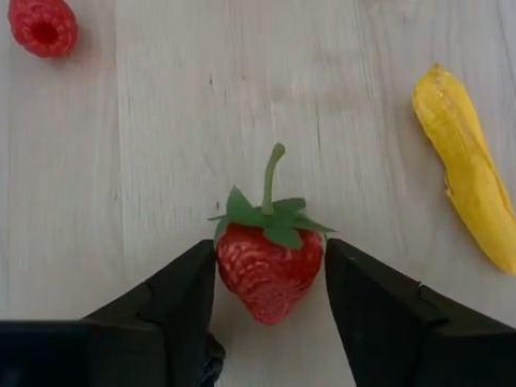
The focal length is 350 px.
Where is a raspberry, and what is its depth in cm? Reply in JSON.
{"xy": [43, 26], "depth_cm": 12.7}
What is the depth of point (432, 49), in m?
0.124
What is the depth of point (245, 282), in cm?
9.9
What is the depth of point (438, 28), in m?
0.125
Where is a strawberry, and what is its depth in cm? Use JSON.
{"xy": [269, 268], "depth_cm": 9.8}
